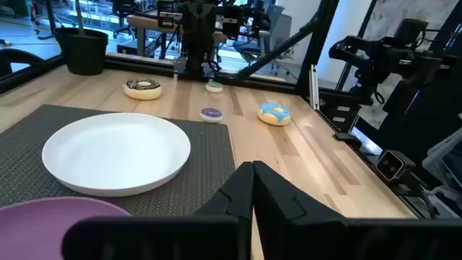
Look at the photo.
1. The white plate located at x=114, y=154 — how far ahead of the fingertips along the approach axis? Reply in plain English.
The forward offset of the white plate from the gripper's fingertips along the approach axis is 8.6 inches.
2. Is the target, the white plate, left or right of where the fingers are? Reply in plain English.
In the photo, the white plate is found to the left of the gripper.
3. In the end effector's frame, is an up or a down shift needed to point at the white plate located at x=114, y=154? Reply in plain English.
For pointing at the white plate located at x=114, y=154, the required vertical shift in the gripper's own frame is down.
